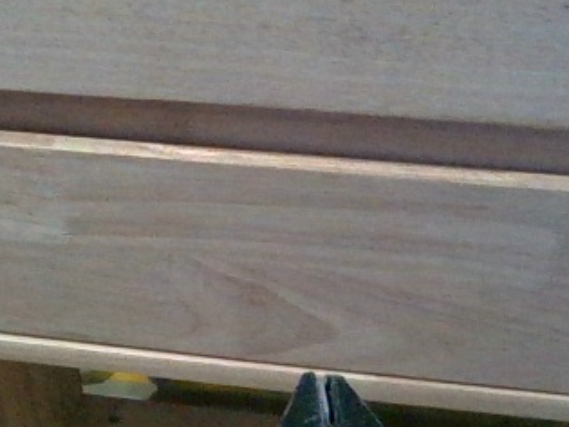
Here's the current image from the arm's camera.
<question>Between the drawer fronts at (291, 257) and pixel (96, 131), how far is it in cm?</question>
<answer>Around 12.1 cm</answer>
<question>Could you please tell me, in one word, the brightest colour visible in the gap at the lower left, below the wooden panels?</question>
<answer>Yellow</answer>
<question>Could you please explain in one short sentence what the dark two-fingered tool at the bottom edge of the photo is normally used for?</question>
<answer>It is normally used for grasping and moving objects.</answer>
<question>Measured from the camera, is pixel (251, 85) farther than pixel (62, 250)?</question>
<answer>No</answer>
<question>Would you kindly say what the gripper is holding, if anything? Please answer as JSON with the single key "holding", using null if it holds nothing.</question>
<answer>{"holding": null}</answer>
